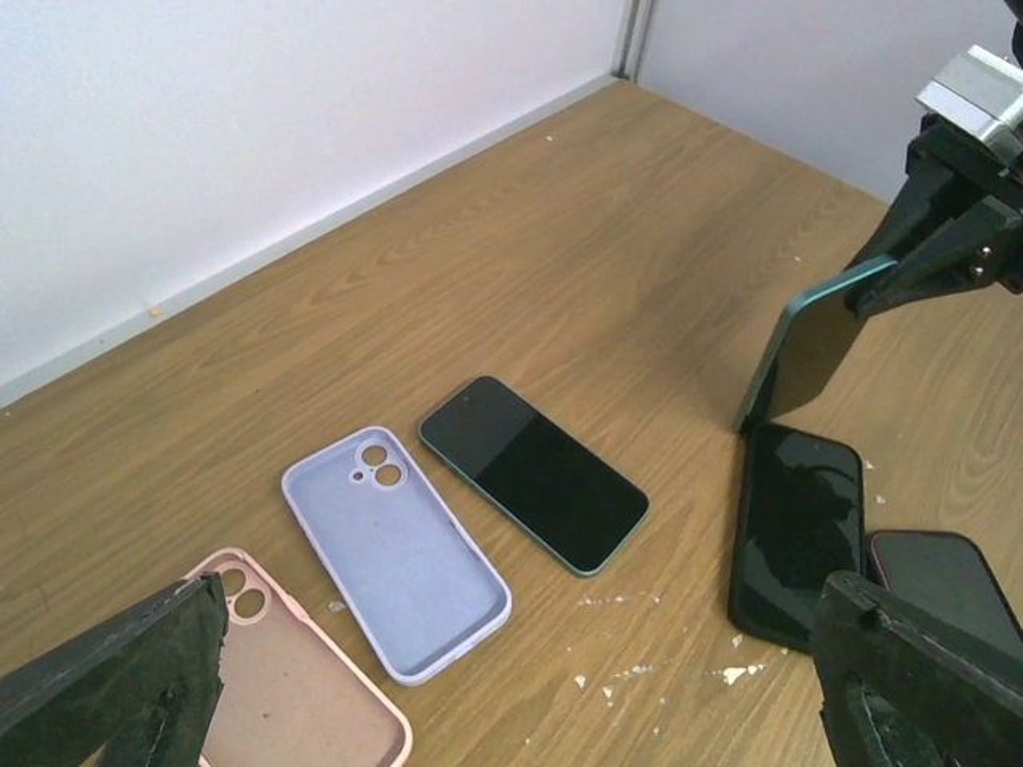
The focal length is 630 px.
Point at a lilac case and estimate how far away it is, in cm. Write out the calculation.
Pixel: (424, 595)
Endpoints: (338, 586), (453, 514)
Apparent span = sqrt((453 - 338)^2 + (586 - 514)^2) = 136 px
Real span: about 7.6 cm
Distance = focal length * real span / apparent span = 630 * 7.6 / 136 = 35.2 cm
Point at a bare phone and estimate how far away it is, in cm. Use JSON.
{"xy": [939, 571], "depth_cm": 37.4}
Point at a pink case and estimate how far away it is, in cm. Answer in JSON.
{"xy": [299, 703], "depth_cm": 30.9}
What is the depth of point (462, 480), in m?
0.396
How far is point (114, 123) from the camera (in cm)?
39.0
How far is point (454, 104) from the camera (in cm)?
61.8
